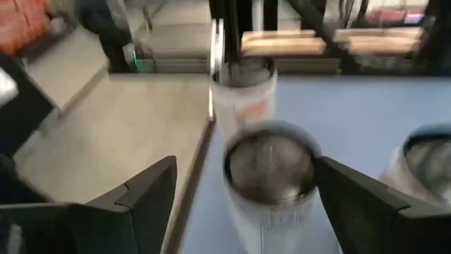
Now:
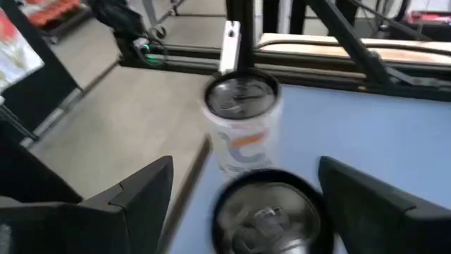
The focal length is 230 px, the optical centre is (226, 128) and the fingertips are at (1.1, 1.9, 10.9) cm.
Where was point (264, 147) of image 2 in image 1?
[265, 119]
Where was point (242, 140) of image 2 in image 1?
[247, 109]
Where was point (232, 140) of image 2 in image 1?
[238, 109]
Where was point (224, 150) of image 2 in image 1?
[231, 123]
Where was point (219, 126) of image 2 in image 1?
[225, 101]
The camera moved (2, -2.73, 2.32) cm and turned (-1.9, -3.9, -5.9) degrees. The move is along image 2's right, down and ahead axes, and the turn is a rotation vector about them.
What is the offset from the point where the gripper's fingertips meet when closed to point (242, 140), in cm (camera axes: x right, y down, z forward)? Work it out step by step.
In image 1: (247, 109)
Lens distortion: small
Corrected for the turn = (247, 109) rotated by (1.9, 3.9, 5.9) degrees = (265, 104)
Parallax in y = 104 - 140 = -36 px
Pixels from centre = 104 - 128 = -24 px
Depth = (focal length * move down - pixels from centre * move ahead) / parallax = (230 * (-2.73) - (-24) * 2.32) / (-36) = (-627.9 - (-55.68)) / (-36) = -572.22 / (-36) = 15.9 cm
Right of the camera = (x - centre x) * depth / focal length = (242 - 226) * 15.9 / 230 = 1.1 cm
Down from the camera = (y - centre y) * depth / focal length = (140 - 128) * 15.9 / 230 = 0.8 cm
From the fingertips = (right, down, depth) - fingertips = (1.1, 0.8, 15.9) - (1.1, 1.9, 10.9) = (0.0, -1.1, 5.0) cm
Is that point where the fingertips would close? no
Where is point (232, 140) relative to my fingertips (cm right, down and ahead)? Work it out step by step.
In image 1: (238, 109)
Lens distortion: small
Corrected for the turn = (238, 109) rotated by (1.9, 3.9, 5.9) degrees = (256, 103)
Parallax in y = 103 - 140 = -37 px
Pixels from centre = 103 - 128 = -25 px
Depth = (focal length * move down - pixels from centre * move ahead) / parallax = (230 * (-2.73) - (-25) * 2.32) / (-37) = (-627.9 - (-58)) / (-37) = -569.9 / (-37) = 15.4 cm
Right of the camera = (x - centre x) * depth / focal length = (232 - 226) * 15.4 / 230 = 0.4 cm
Down from the camera = (y - centre y) * depth / focal length = (140 - 128) * 15.4 / 230 = 0.8 cm
From the fingertips = (right, down, depth) - fingertips = (0.4, 0.8, 15.4) - (1.1, 1.9, 10.9) = (-0.7, -1.1, 4.5) cm
Is that point where the fingertips would close? no
